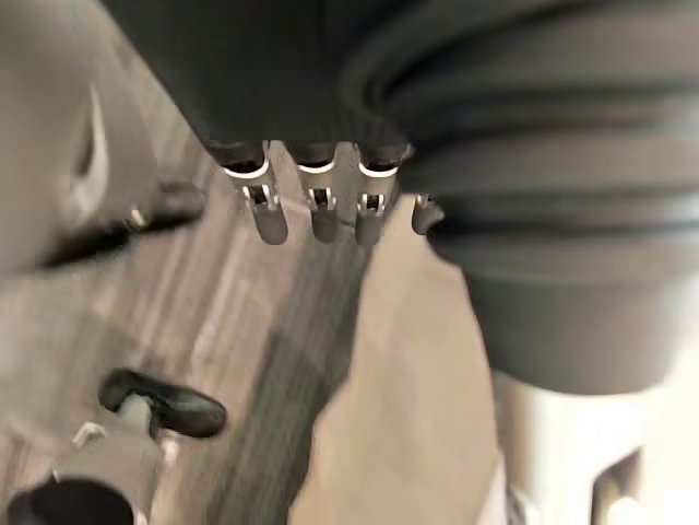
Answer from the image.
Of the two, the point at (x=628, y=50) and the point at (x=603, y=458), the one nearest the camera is the point at (x=628, y=50).
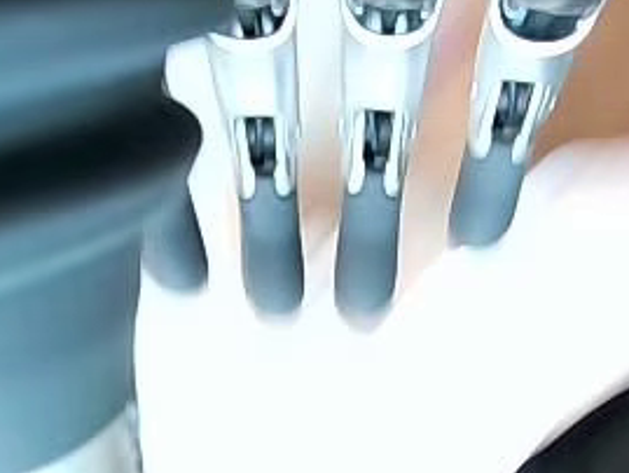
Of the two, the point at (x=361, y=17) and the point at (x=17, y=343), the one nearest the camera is the point at (x=17, y=343).
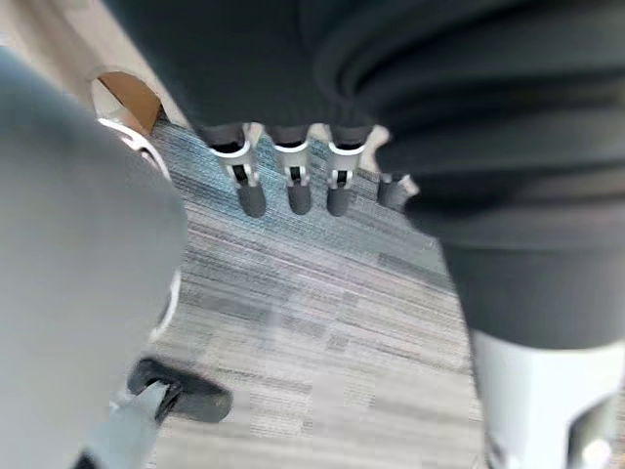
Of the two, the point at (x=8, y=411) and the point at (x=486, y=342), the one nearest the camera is the point at (x=486, y=342).
